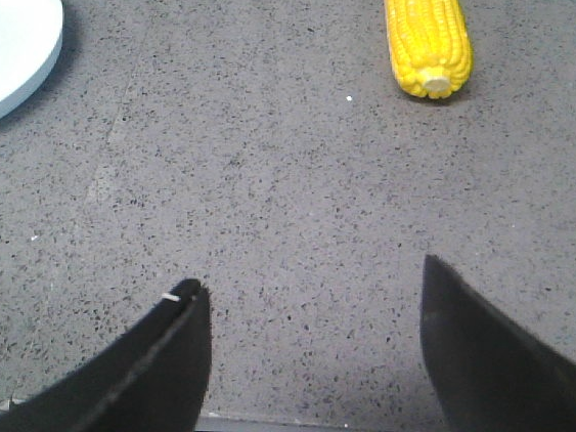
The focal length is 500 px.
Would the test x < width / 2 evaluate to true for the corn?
No
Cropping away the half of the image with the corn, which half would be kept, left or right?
Left
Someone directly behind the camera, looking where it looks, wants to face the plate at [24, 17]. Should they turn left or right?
Left
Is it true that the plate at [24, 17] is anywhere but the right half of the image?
Yes
